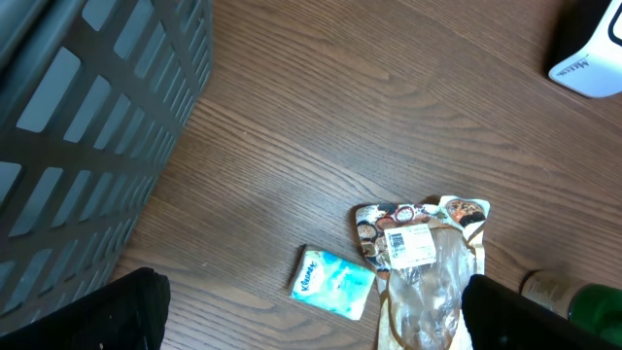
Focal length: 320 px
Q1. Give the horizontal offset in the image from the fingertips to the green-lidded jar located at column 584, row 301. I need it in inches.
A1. right 10.5 in

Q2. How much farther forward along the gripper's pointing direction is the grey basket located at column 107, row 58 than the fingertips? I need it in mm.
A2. ~62 mm

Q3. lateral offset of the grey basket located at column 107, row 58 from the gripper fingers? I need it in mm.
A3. left 81 mm

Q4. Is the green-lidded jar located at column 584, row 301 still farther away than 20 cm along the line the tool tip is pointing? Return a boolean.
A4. false

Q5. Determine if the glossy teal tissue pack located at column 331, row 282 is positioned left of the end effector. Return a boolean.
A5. false

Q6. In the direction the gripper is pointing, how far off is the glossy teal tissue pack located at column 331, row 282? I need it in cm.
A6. ~16.1 cm

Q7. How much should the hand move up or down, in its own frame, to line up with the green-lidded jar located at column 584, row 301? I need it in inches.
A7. down 6.8 in

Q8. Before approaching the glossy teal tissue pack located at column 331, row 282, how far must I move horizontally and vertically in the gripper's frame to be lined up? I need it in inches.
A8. right 0.8 in, then down 6.2 in

